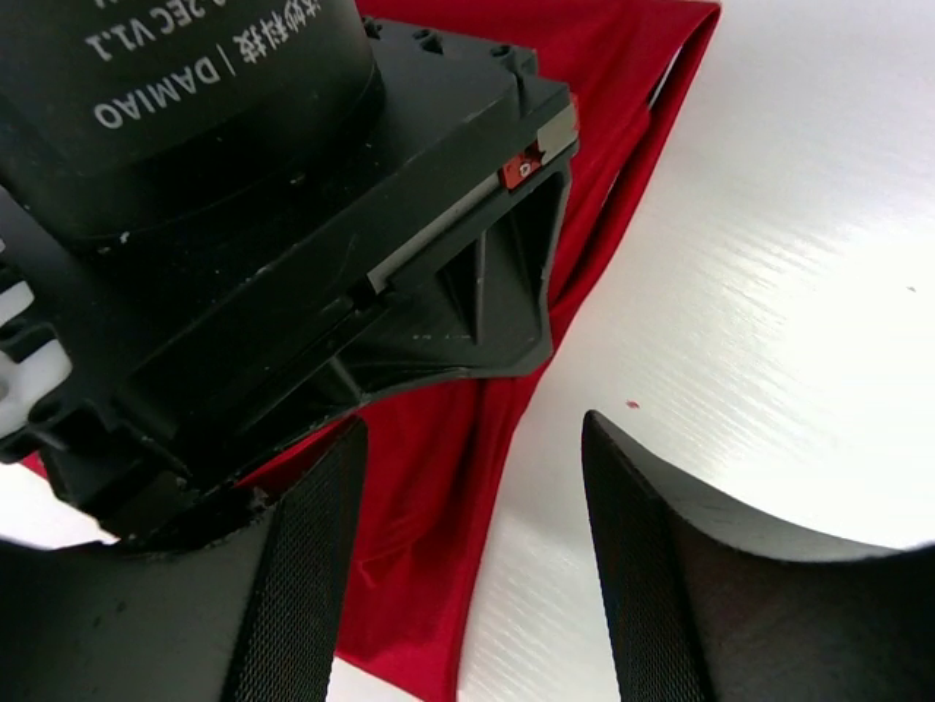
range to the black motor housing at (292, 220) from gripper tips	8.5 centimetres
